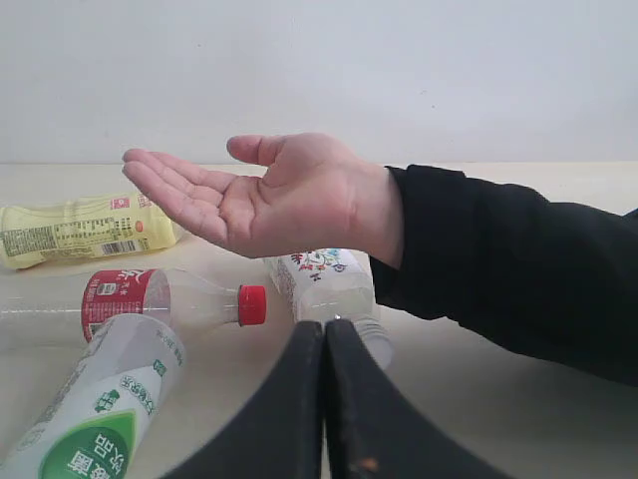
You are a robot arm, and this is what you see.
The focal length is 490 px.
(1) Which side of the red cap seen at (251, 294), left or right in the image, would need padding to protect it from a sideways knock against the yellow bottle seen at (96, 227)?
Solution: left
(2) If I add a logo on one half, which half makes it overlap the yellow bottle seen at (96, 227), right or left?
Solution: left
